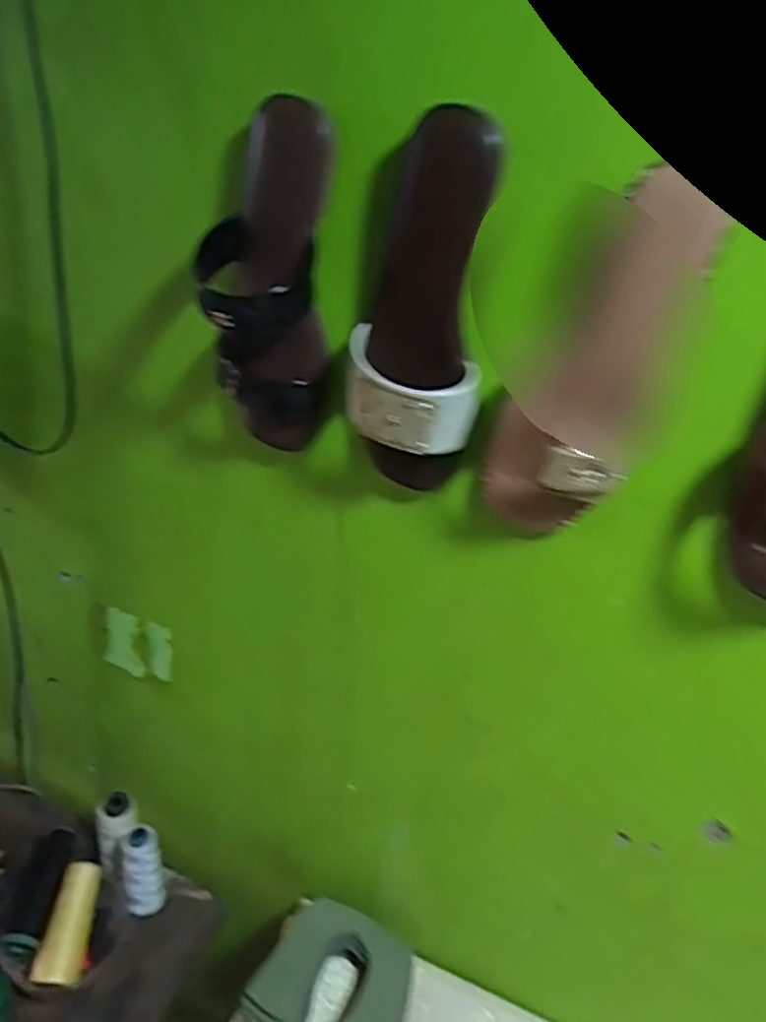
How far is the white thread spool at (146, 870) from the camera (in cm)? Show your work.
Edge pixels: (136, 825), (148, 917)
True span ~ 10.4 cm
Span in the image = sqrt((148 - 136)**2 + (917 - 825)**2) = 93 px
Focal length ~ 690 px
Depth = focal length * true span / span in the image = 690 * 10.4 / 93 = 77.2 cm
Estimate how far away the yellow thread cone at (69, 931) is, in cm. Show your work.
Edge pixels: (95, 863), (51, 986)
True span ~ 13.7 cm
Span in the image = sqrt((95 - 51)**2 + (986 - 863)**2) = 131 px
Depth = focal length * true span / span in the image = 690 * 13.7 / 131 = 72.2 cm
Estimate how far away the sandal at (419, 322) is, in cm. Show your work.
Edge pixels: (441, 104), (402, 486)
True span ~ 24.9 cm
Span in the image = sqrt((441 - 402)**2 + (486 - 104)**2) = 384 px
Depth = focal length * true span / span in the image = 690 * 24.9 / 384 = 44.7 cm
